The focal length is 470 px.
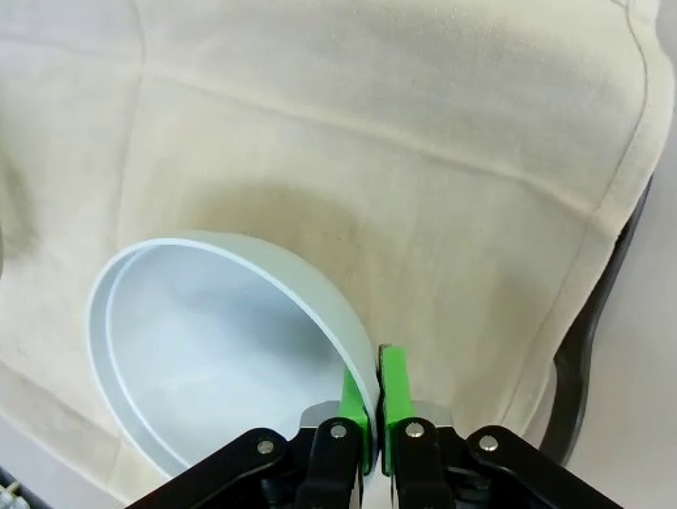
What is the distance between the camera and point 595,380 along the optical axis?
0.18 metres

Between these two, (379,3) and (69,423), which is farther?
(69,423)

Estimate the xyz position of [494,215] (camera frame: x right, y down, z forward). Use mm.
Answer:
(57, -14, 166)

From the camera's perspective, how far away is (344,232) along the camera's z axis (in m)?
0.18

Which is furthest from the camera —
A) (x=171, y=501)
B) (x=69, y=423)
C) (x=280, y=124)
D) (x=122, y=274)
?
(x=69, y=423)

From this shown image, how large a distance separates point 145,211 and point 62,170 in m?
0.06

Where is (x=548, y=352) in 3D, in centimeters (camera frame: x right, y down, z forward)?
(8.0, 3.8, 16.6)

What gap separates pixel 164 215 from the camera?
20.7 cm

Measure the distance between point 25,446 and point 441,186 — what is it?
0.41m

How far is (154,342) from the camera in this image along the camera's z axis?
176mm

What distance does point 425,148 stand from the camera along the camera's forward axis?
16.5cm

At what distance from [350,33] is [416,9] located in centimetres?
2.5

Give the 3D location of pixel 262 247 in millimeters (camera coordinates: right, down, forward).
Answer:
(-23, -2, 144)

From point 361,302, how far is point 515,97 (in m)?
0.10

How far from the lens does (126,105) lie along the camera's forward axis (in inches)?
7.82

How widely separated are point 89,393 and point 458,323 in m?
0.23

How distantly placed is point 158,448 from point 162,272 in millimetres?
77

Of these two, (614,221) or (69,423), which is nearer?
(614,221)

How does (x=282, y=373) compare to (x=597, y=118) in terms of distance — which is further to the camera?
(x=282, y=373)

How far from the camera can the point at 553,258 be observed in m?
0.16

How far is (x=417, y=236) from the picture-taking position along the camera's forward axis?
0.574ft

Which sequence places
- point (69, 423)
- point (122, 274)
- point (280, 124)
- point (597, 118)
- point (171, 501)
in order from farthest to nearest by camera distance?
point (69, 423) → point (280, 124) → point (122, 274) → point (597, 118) → point (171, 501)

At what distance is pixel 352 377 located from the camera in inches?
5.33
